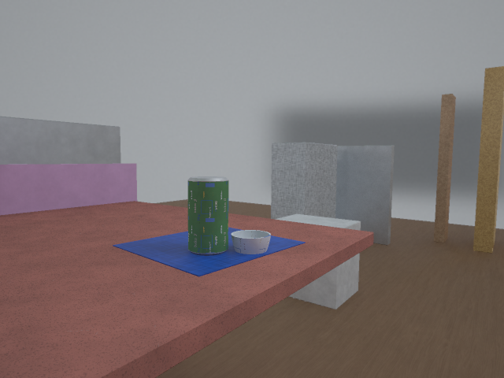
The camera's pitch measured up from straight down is 85°.
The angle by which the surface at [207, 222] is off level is 90°.
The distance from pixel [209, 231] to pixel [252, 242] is 7.1 cm.
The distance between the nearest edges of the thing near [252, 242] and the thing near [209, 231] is 0.5 cm.
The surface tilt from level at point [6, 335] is 0°.
